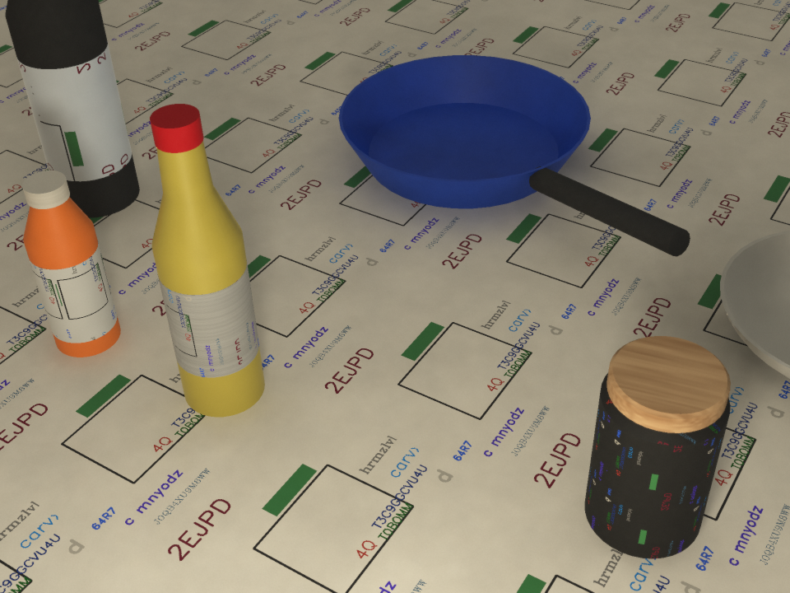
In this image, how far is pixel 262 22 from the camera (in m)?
1.26

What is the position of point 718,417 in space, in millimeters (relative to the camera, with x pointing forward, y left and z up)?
(579, -181, -67)

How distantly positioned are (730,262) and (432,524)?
1.057 feet

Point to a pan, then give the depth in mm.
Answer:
(483,139), 1030 mm

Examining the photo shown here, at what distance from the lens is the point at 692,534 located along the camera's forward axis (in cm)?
63.9

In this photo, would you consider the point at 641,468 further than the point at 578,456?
No

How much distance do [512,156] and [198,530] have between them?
50.1cm

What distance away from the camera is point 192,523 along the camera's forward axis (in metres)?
0.68

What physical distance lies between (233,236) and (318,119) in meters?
0.43

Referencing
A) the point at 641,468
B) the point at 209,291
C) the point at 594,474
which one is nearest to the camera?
the point at 641,468

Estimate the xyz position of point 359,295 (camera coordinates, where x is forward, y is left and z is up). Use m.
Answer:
(0.854, 0.030, 0.001)

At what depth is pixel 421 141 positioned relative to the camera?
1031mm

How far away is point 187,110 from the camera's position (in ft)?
2.07

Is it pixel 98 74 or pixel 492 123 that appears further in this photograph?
pixel 492 123

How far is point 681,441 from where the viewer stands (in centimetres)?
57.5

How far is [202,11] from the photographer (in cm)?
129.2

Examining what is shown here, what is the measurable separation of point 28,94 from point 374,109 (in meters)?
0.34

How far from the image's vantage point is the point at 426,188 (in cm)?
92.1
